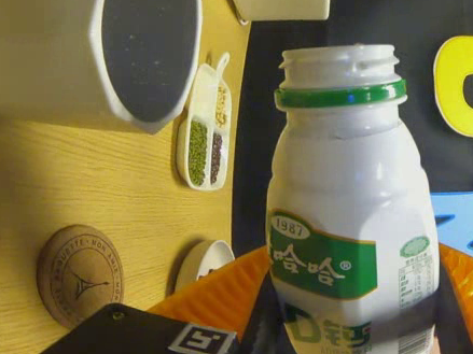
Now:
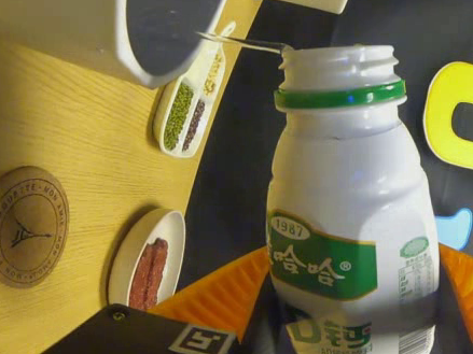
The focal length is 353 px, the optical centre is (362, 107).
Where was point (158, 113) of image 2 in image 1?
[178, 154]
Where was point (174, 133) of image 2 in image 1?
[198, 170]
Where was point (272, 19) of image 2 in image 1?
[264, 39]
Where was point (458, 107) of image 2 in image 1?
[466, 79]
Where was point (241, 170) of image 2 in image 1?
hidden
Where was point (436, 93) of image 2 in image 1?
[442, 70]
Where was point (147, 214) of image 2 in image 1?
[193, 249]
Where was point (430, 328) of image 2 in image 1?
moved
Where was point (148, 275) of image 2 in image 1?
hidden
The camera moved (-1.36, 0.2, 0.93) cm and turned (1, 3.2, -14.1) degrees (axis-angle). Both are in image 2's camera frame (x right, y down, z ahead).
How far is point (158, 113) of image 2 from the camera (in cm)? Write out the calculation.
Match in image 1: (178, 154)
Lens distortion: too large to triangulate
Estimated depth ≈ 32.9 cm
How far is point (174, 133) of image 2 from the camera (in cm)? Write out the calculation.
Match in image 1: (198, 170)
Lens distortion: too large to triangulate
Estimated depth ≈ 36.2 cm
